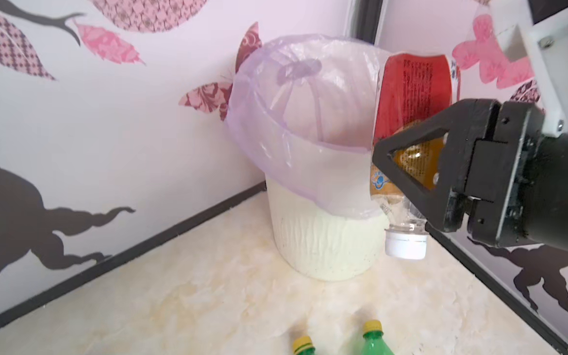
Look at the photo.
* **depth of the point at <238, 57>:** 585 mm
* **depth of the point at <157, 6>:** 476 mm
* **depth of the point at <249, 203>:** 695 mm
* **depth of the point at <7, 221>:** 529 mm
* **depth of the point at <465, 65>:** 514 mm
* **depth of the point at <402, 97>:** 209 mm
